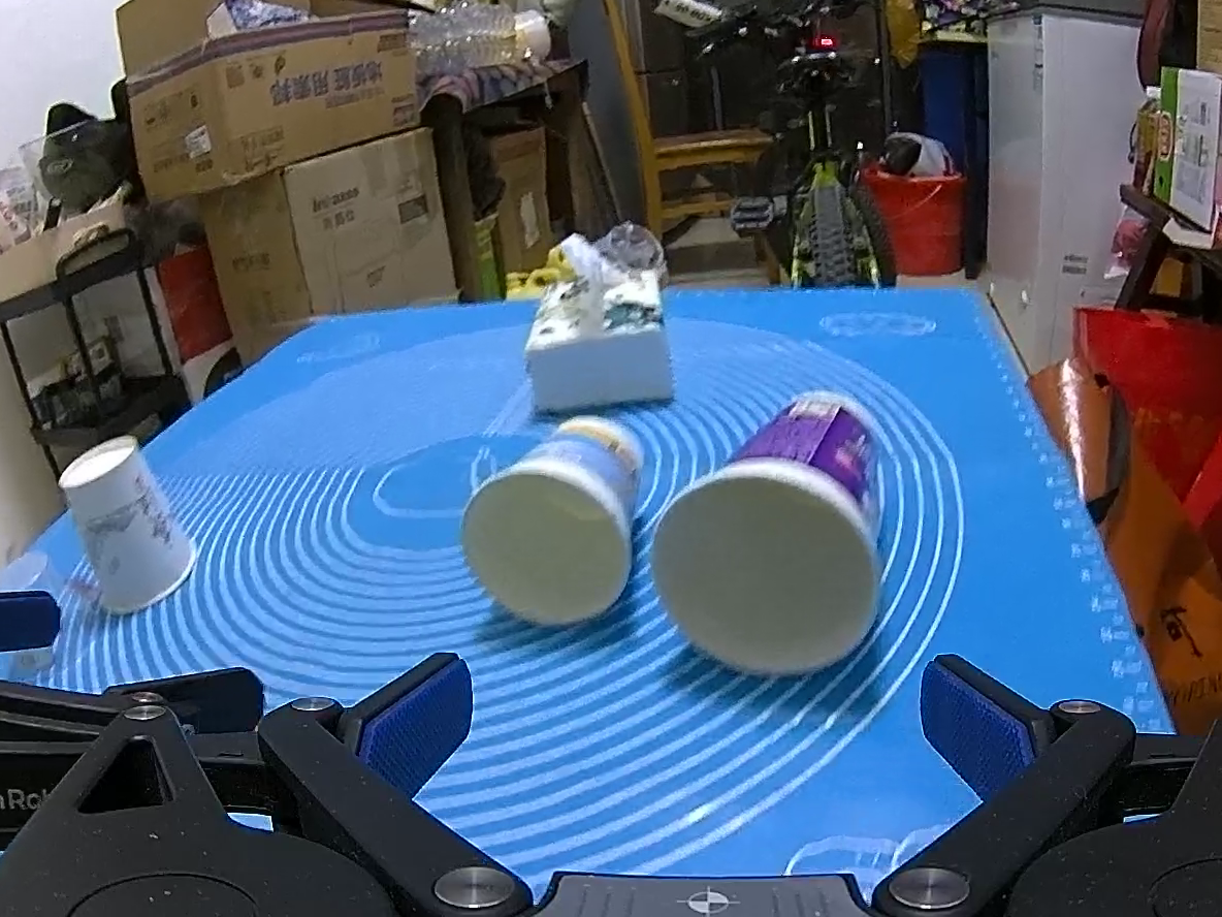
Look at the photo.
If this photo is mirrored horizontally, which side of the bicycle at 827,224 will the white paper cup at 139,555 be on, left or right?
Right
With focus locked on the bicycle at 827,224, does the white paper cup at 139,555 sit behind the focus or in front of the focus?
In front of the focus
Would rotating the camera to the left push the black shelf rack at 145,401 further from the centre of view?
No
Suppose a sheet of paper hides the photo's left half. Would most of the white paper cup at 139,555 be hidden?
Yes
If x were measured rightward from the left edge, which of the bicycle at 827,224 and the image centre would have the higher x, the centre or the object?
The object
